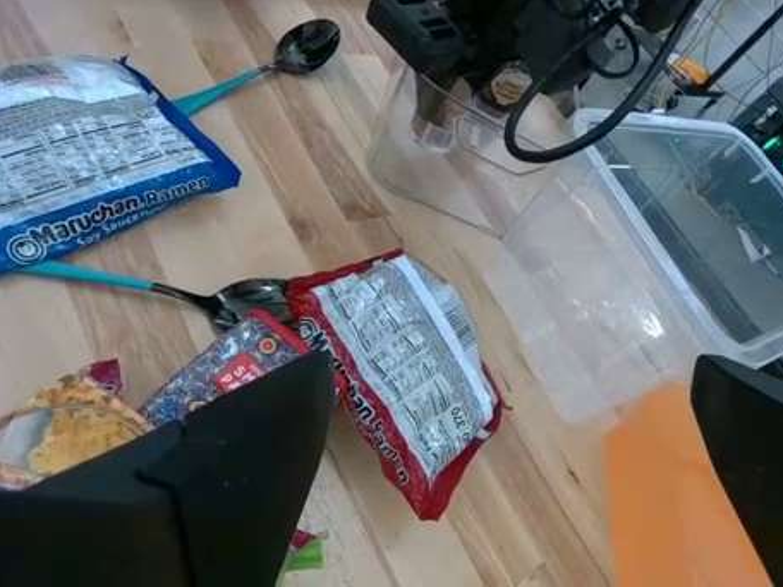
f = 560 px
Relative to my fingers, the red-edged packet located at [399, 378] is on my left.
